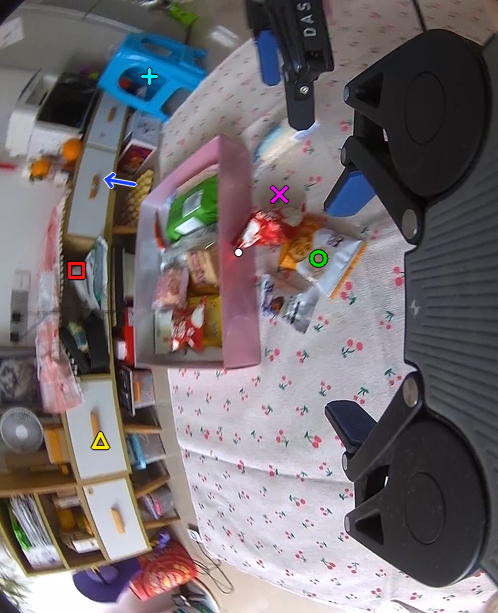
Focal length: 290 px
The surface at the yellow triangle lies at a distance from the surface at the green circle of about one hundred centimetres.
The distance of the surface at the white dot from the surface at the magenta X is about seven centimetres.
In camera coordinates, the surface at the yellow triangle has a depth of eighty-two centimetres.
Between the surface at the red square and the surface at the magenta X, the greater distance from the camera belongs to the surface at the red square.
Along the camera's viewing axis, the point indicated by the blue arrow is one hundred three centimetres out.
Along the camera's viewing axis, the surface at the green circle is twenty-two centimetres out.
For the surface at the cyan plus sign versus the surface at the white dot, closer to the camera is the surface at the white dot.
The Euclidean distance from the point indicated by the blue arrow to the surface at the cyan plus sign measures seventy-one centimetres.
